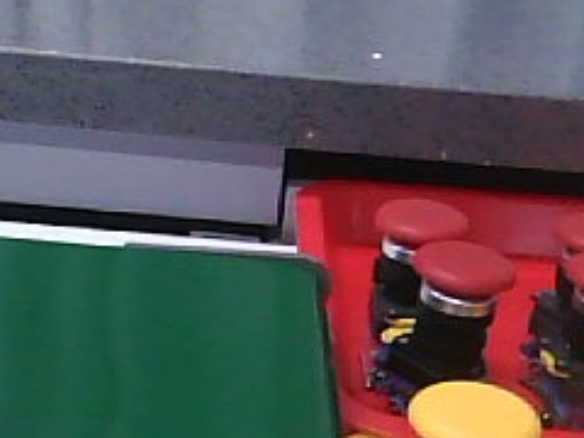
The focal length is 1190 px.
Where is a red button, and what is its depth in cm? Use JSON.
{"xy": [465, 268], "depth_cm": 43.8}
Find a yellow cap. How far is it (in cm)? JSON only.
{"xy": [470, 419], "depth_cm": 34.8}
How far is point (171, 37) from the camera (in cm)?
65.0
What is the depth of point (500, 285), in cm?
43.4
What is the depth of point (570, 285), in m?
0.478
